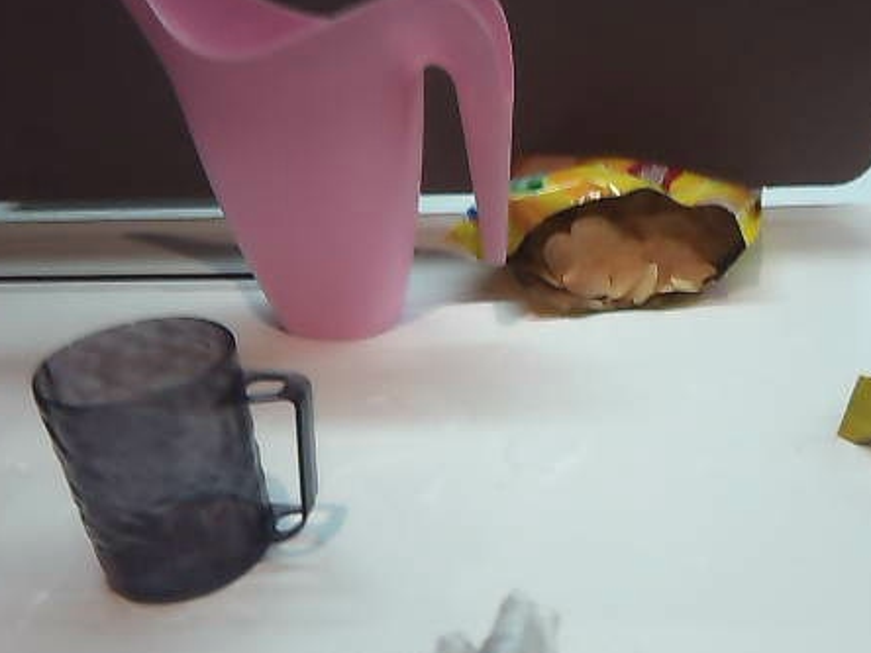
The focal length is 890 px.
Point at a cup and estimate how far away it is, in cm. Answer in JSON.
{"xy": [144, 401], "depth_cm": 33.5}
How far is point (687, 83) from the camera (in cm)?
69.1
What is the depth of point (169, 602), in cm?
38.0
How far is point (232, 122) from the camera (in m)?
0.497
